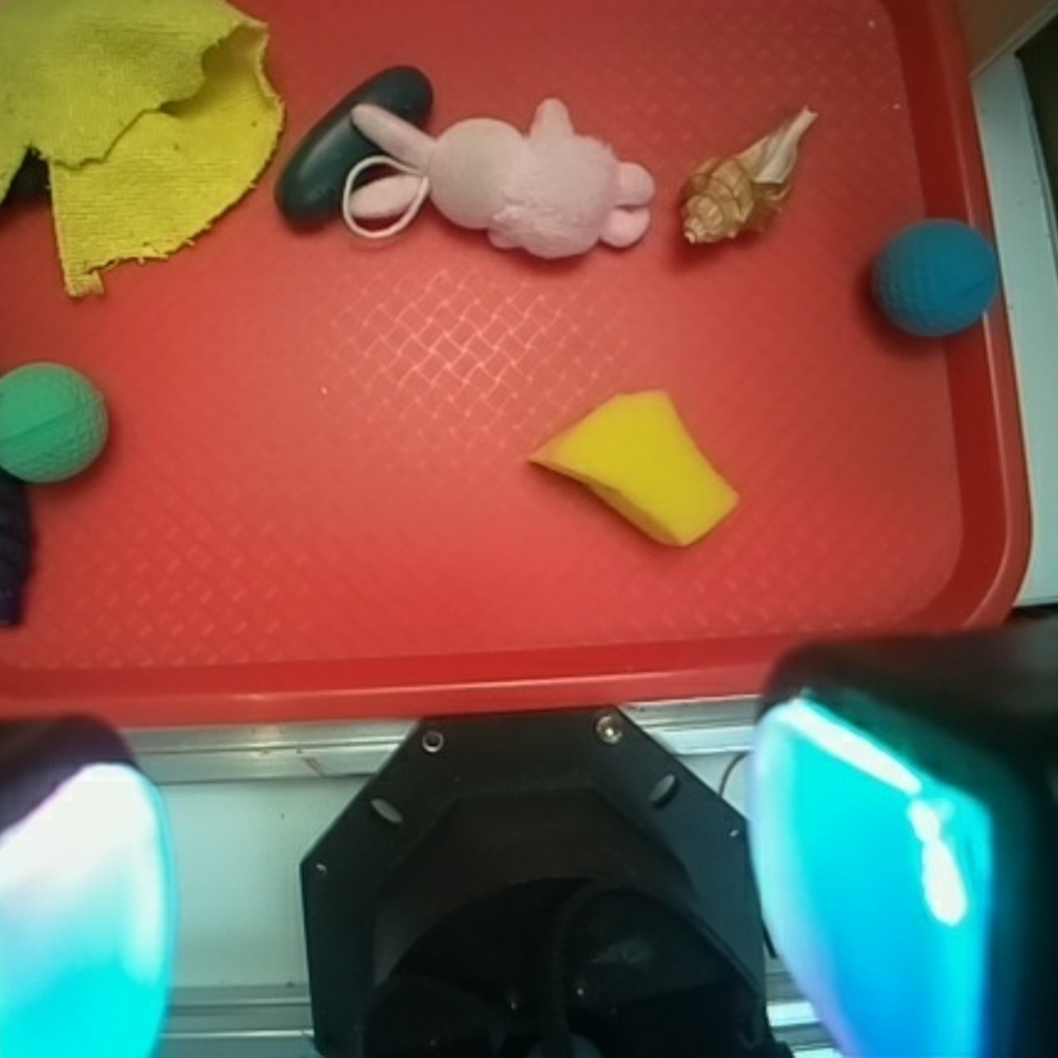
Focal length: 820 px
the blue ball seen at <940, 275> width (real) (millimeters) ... 41
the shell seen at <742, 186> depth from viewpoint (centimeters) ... 27
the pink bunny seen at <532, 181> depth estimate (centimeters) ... 26
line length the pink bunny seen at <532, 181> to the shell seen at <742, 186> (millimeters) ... 70
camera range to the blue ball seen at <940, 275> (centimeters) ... 26
